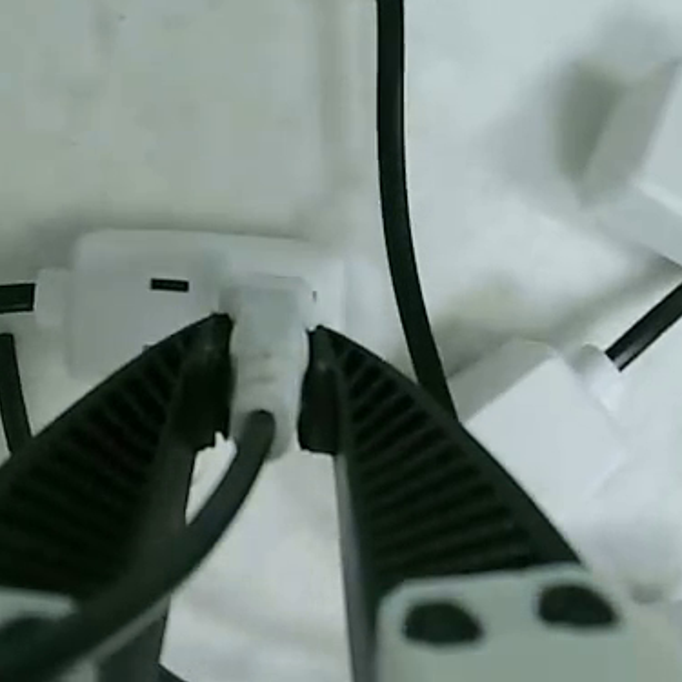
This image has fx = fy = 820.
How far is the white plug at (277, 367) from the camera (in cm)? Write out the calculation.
Real span ≈ 1.2 cm
Edge pixels: (231, 367), (306, 367)
Span in pixels = 306 - 231 = 75 px
Depth = focal length × real span / span in pixels = 820 × 1.2 / 75 = 13.1 cm
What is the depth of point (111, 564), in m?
0.09
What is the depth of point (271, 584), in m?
0.17
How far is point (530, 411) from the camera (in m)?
0.15
